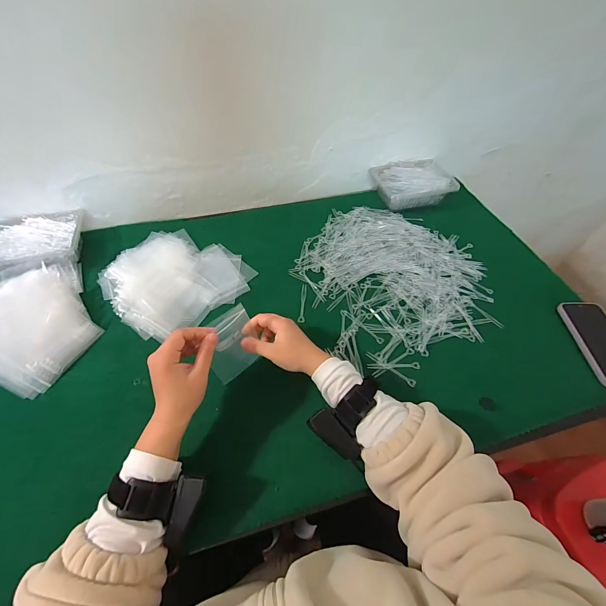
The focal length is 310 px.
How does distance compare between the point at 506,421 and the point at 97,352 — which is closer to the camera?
the point at 506,421

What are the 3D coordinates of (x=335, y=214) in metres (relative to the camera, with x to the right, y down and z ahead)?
(0.074, -0.205, 0.709)

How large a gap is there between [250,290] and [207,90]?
1.252ft

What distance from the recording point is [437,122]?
2.359 feet

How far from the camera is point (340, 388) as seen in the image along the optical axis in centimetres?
40.2

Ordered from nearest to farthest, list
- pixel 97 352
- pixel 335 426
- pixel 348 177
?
pixel 335 426
pixel 97 352
pixel 348 177

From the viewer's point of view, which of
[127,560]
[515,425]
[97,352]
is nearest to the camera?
[127,560]

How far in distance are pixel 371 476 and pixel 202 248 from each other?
1.657 feet

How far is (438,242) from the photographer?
658 millimetres

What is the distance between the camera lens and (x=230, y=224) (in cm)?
69.5

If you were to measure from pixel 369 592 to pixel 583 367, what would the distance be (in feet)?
1.589

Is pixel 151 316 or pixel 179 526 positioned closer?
pixel 179 526

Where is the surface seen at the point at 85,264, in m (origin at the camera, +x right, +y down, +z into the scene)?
(-0.427, -0.076, 0.602)

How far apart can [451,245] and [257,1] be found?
1.833 feet

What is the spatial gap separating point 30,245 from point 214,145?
0.388m

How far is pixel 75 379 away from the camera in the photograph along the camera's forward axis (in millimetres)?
474

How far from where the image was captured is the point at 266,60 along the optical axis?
1.800 ft

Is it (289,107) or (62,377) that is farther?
(289,107)

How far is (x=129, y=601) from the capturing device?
283 mm

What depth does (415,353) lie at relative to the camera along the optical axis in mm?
505

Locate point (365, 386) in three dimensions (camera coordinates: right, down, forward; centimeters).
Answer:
(8.3, 11.1, 40.4)

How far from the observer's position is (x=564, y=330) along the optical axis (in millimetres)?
537

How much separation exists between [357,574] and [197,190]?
0.682 m
